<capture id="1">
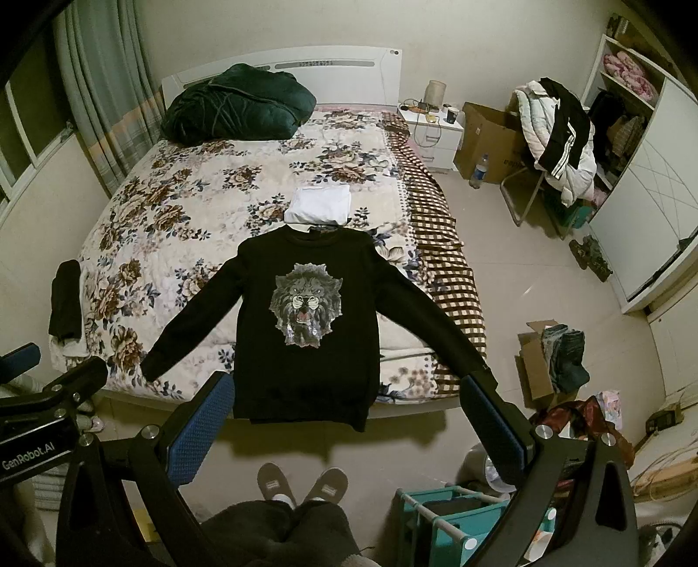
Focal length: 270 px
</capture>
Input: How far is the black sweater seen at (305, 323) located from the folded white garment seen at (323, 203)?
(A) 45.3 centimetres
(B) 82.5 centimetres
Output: (A) 45.3 centimetres
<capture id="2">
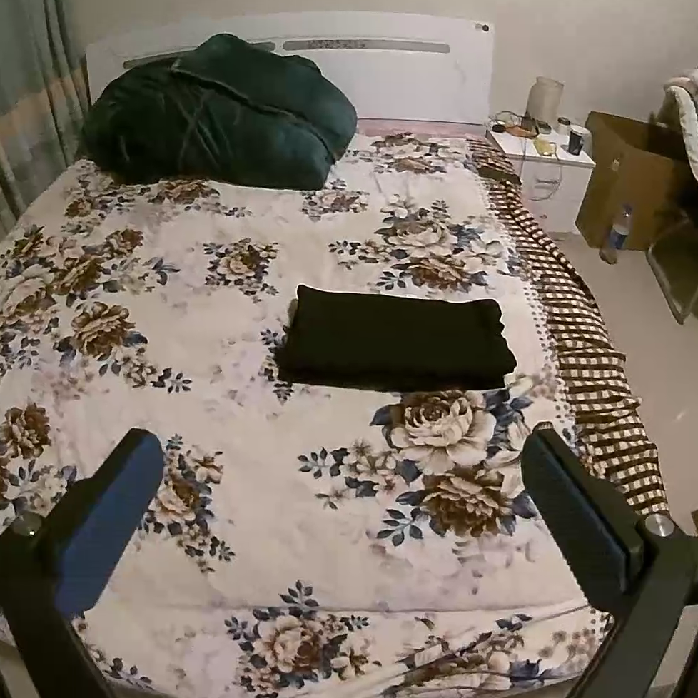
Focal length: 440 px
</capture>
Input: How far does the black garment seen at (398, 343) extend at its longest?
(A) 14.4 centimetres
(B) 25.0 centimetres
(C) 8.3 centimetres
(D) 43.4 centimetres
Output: (D) 43.4 centimetres
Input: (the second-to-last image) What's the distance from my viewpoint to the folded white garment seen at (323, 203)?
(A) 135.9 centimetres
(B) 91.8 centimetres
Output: (B) 91.8 centimetres
